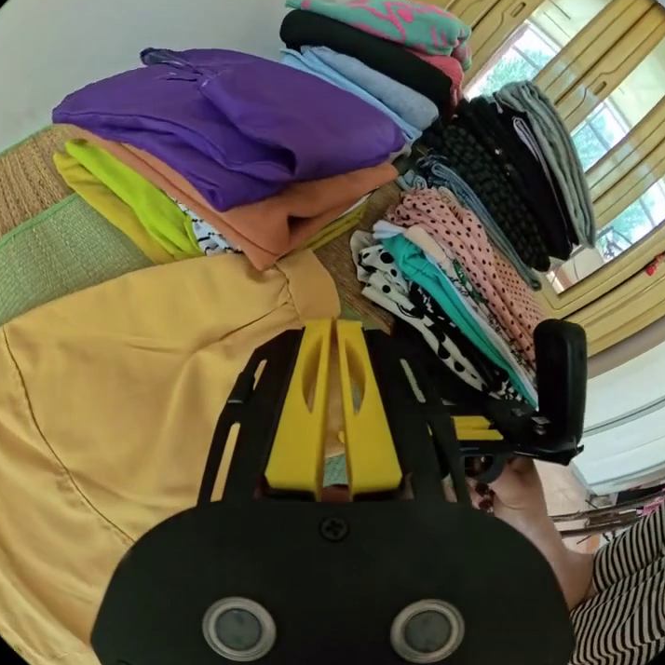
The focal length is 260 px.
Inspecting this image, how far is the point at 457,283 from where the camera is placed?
0.968 ft

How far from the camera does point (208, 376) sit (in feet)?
0.665

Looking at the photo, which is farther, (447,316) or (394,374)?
(447,316)

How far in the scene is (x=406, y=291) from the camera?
0.333 meters

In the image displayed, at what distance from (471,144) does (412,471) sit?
0.637m

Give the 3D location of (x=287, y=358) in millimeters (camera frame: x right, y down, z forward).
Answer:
(-17, 10, 100)

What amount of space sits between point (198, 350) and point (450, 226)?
1.008ft

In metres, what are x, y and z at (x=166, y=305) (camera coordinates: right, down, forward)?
(-0.140, -0.022, 0.195)

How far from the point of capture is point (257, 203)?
0.547 feet

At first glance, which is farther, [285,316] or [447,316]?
[447,316]

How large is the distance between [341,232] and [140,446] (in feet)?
1.172

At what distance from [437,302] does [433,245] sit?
73 millimetres

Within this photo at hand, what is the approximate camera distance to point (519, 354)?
308 millimetres

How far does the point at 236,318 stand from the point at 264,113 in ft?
0.546

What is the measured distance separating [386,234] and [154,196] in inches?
10.91

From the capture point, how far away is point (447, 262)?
291 mm

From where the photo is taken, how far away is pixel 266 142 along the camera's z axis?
0.137 meters

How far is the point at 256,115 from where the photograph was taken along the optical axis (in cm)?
13.9

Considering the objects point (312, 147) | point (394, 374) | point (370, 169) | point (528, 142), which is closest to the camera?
point (394, 374)

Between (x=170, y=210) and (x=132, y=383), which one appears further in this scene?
(x=170, y=210)

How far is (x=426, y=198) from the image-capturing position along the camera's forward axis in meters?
0.325

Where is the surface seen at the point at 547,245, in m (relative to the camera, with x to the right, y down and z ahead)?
(0.491, -0.199, 0.462)

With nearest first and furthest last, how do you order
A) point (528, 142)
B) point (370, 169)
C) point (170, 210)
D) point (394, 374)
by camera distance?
point (394, 374), point (170, 210), point (370, 169), point (528, 142)
